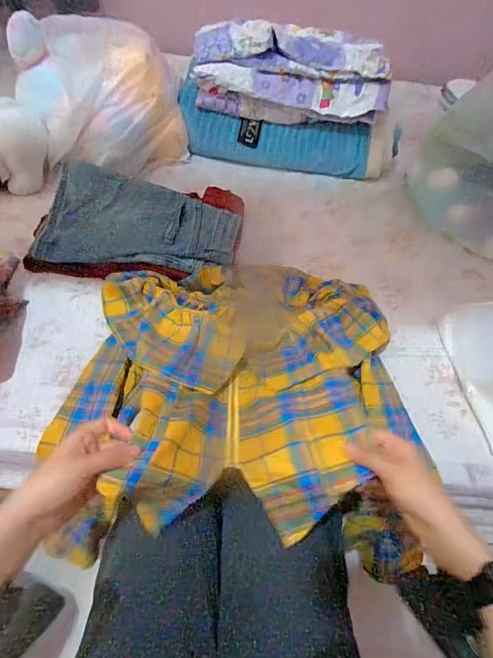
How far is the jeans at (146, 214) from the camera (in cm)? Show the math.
Endpoints: (41, 219), (238, 244)
Real size ≈ 37.2 cm
Apparent size = √((238 - 41)² + (244 - 219)²) = 199 px
Focal length ≈ 370 px
Distance from the camera = focal length · real size / apparent size = 370 · 37.2 / 199 = 69.2 cm
